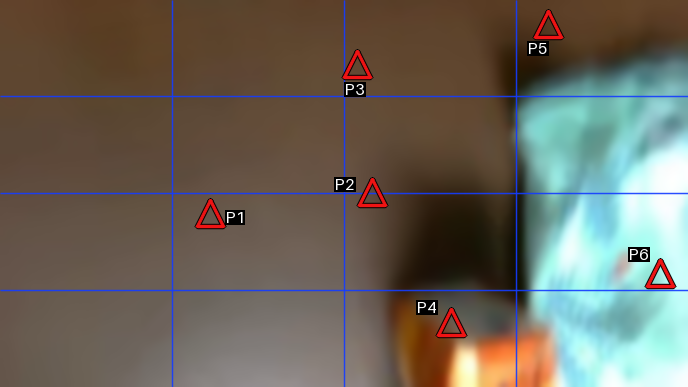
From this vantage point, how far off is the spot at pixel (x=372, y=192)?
About 9.0 inches.

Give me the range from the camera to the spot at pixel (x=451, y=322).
About 7.9 inches.

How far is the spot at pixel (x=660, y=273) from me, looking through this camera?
About 8.6 inches.

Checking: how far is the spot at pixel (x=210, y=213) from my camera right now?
About 8.7 inches.

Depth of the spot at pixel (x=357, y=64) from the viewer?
About 8.7 inches.

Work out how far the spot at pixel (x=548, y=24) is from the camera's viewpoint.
About 9.0 inches.

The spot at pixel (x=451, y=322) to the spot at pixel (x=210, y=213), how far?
About 2.7 inches.

